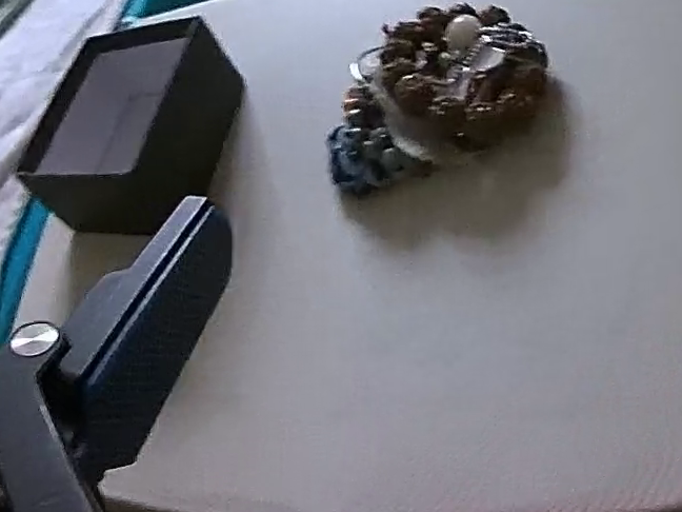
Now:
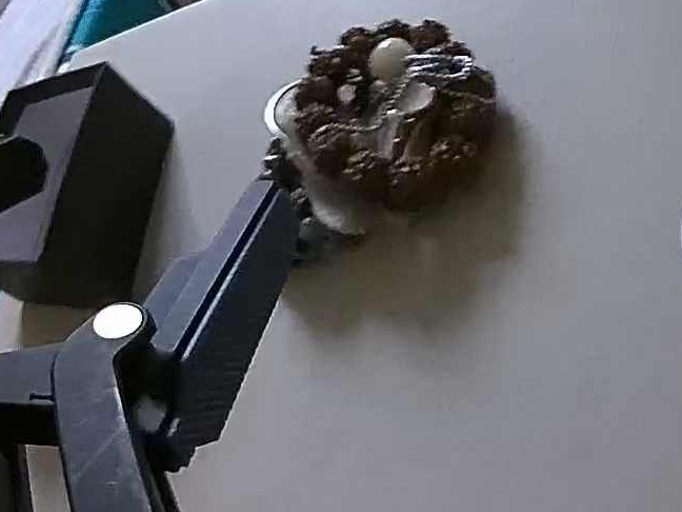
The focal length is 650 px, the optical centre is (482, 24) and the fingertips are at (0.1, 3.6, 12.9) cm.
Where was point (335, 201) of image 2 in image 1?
[413, 137]
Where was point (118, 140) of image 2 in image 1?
[207, 84]
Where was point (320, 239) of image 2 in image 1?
[396, 168]
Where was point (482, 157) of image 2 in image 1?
[536, 109]
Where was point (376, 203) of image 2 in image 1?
[446, 142]
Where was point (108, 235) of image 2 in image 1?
[188, 164]
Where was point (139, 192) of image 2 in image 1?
[215, 132]
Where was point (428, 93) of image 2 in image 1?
[499, 55]
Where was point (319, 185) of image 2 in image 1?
[400, 124]
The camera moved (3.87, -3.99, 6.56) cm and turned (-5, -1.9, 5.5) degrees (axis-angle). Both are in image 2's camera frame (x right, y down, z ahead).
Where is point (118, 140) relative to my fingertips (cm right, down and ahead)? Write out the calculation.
In image 1: (207, 84)
Lens distortion: too large to triangulate
Depth: about 28.8 cm
Right of the camera: about -18.4 cm
Down from the camera: about 5.9 cm
Offset = (right, down, depth) - fingertips = (-18.4, 5.9, 28.8) - (0.1, 3.6, 12.9) = (-18.5, 2.3, 15.9) cm
Between the fingers? no
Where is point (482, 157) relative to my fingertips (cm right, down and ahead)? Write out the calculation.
In image 1: (536, 109)
Lens distortion: small
Corrected for the turn = (536, 109) rotated by (5, 1.9, -5.5) degrees = (562, 46)
Parallax in y = 46 - 157 = -111 px
Pixels from centre = 46 - 24 = 22 px
Depth = (focal length * move down - pixels from centre * move ahead) / parallax = (650 * (-3.99) - 22 * 6.56) / (-111) = (-2593.5 - 144.32) / (-111) = -2737.82 / (-111) = 24.7 cm
Right of the camera = (x - centre x) * depth / focal length = (482 - 482) * 24.7 / 650 = 0.0 cm
Down from the camera = (y - centre y) * depth / focal length = (157 - 24) * 24.7 / 650 = 5.1 cm
Offset = (right, down, depth) - fingertips = (0.0, 5.1, 24.7) - (0.1, 3.6, 12.9) = (-0.1, 1.5, 11.8) cm
Between the fingers? no
